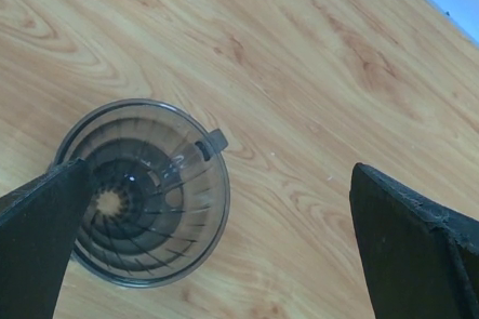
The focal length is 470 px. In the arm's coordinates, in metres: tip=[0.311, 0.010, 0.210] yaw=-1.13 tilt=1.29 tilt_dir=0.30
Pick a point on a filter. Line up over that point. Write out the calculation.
Filter: at (155, 218)
Spot straight below the gripper: (92, 230)
Gap right in the image ≈ 0.040 m
Gap up in the image ≈ 0.011 m
Image right, in the arm's axes = (cos(yaw), sin(yaw)) = (cos(-1.13), sin(-1.13)) = (0.427, -0.904)
Image up, in the arm's axes = (-sin(yaw), cos(yaw)) = (0.904, 0.427)
Move = gap right × image right + gap up × image up = 0.040 × (0.427, -0.904) + 0.011 × (0.904, 0.427) = (0.027, -0.031) m
Target = tip + move = (0.311, 0.010) + (0.027, -0.031) = (0.338, -0.021) m
Distance to move = √(0.027² + (-0.031)²) = 0.041 m
Already lined up (within 0.02 m)? 0.041 ≥ 0.02, so no
